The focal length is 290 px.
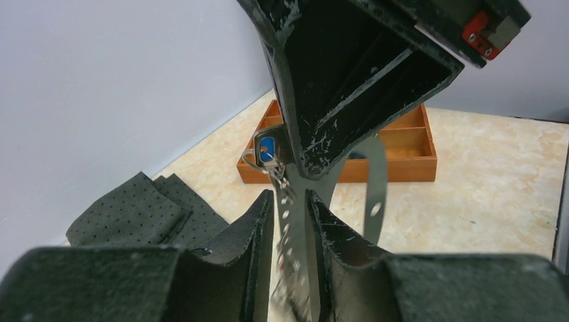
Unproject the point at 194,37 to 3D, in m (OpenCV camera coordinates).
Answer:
(-0.233, -0.303, 0.708)

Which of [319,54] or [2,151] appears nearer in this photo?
[319,54]

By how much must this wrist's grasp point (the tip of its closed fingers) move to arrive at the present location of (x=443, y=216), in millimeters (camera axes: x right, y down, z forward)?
(224, 61, 268)

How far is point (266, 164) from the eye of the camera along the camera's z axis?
13.8cm

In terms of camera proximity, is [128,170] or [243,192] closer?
[243,192]

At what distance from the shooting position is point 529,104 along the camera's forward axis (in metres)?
0.565

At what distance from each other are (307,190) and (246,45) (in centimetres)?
78.9

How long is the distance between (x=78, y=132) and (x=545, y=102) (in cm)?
91.1

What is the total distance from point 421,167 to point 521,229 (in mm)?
149

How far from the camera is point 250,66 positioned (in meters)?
0.865

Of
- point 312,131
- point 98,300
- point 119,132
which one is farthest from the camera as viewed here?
point 119,132

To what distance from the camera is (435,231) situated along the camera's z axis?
402 millimetres

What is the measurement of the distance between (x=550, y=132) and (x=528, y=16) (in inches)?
22.51

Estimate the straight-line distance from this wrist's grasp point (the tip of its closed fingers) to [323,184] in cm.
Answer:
2.0

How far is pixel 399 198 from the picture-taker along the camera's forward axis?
46.0 cm

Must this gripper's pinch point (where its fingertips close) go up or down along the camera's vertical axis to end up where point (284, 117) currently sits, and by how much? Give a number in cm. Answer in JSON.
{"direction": "up", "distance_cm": 3.7}

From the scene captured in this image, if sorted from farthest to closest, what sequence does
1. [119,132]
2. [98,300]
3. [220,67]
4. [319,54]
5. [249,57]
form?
[249,57] → [220,67] → [119,132] → [319,54] → [98,300]

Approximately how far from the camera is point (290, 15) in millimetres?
76

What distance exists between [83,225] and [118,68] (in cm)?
31.9

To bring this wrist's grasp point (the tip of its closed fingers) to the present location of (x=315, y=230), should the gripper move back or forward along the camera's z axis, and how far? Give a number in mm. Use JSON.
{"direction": "back", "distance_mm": 41}

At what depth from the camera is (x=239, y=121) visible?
0.800m

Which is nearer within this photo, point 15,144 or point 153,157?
point 15,144

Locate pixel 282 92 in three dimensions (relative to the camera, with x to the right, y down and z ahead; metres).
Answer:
(-0.002, -0.023, 0.098)

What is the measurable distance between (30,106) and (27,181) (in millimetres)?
137

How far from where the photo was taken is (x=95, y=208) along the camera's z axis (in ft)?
1.699

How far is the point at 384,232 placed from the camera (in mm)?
420

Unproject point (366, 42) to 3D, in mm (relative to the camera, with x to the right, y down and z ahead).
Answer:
(26, -40, 97)
